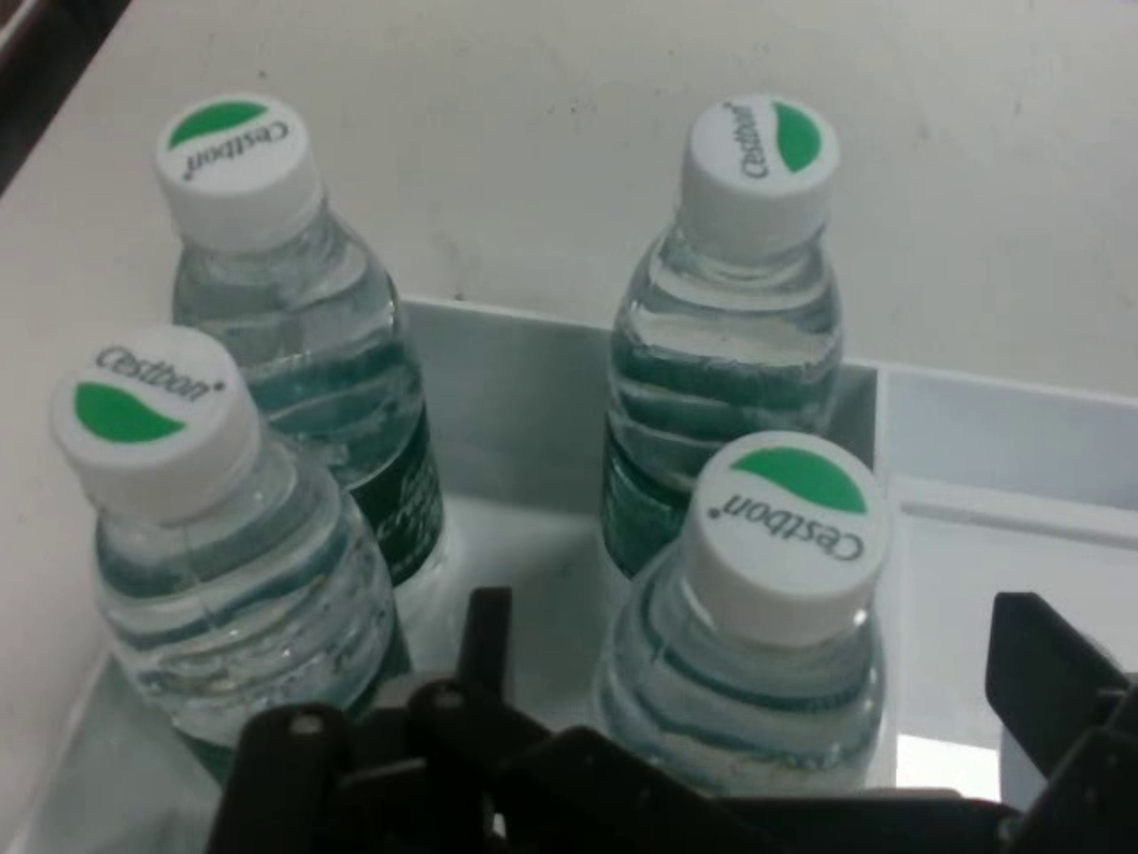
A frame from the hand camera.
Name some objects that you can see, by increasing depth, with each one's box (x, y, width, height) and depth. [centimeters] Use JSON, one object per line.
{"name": "clear plastic water bottle", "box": [592, 431, 297, 364], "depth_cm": 18.3}
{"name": "clear plastic water bottle", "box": [52, 326, 357, 450], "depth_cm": 20.6}
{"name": "clear plastic water bottle", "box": [156, 94, 287, 491], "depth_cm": 24.6}
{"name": "clear plastic water bottle", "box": [601, 96, 242, 480], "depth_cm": 24.7}
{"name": "white plastic tray", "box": [9, 302, 1129, 552], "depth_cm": 35.2}

